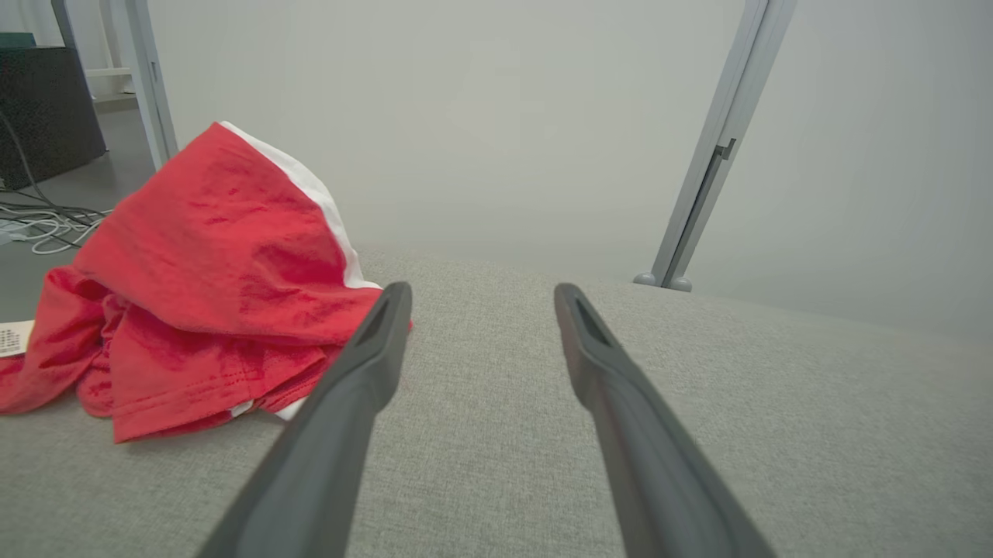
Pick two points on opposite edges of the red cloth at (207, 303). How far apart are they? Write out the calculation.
True size ≈ 19.1 cm
Edge pixels: (93, 414), (326, 189)
Size in pixels = √((326 − 93)² + (414 − 189)²) = 324 px
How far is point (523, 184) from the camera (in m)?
0.666
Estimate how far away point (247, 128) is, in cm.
68.8
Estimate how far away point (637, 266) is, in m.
0.712
